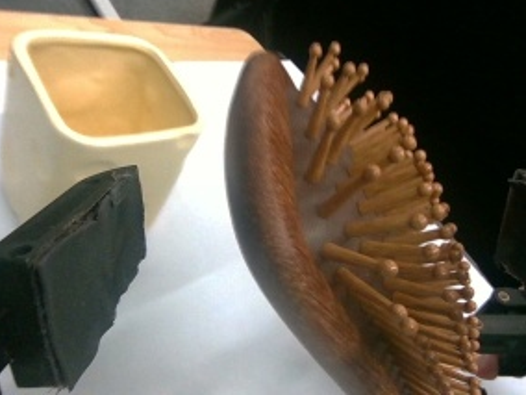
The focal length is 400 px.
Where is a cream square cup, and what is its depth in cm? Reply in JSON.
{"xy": [100, 114], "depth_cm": 26.3}
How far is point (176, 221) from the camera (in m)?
0.308
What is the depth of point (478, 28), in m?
1.015
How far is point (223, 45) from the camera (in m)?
0.537
